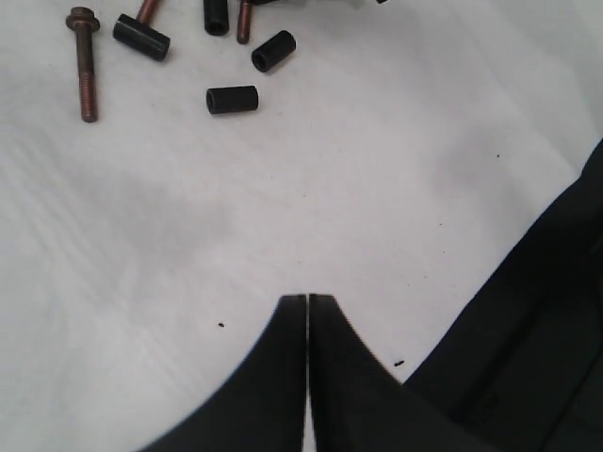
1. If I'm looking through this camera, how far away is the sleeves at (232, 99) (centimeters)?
~32.8 centimeters
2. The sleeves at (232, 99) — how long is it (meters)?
~0.036 meters
